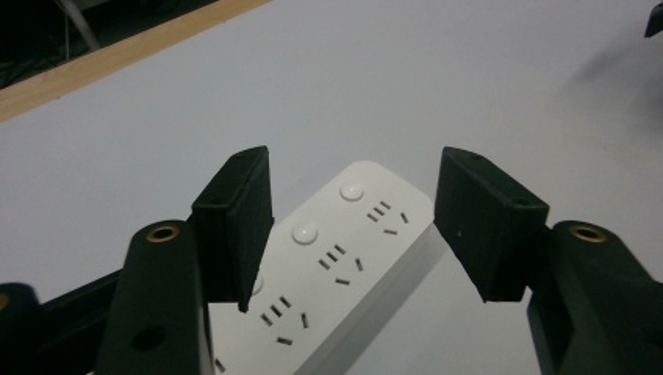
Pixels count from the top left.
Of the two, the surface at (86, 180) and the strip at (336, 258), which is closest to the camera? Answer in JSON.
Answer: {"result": "strip at (336, 258)"}
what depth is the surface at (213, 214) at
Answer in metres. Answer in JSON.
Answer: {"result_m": 0.076}
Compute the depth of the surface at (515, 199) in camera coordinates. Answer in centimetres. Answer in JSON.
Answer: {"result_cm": 7.7}
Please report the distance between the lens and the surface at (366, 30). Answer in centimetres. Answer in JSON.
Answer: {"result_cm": 41.3}
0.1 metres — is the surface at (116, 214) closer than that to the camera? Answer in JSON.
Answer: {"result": false}
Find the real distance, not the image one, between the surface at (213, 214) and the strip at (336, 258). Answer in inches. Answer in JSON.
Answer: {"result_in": 4.9}
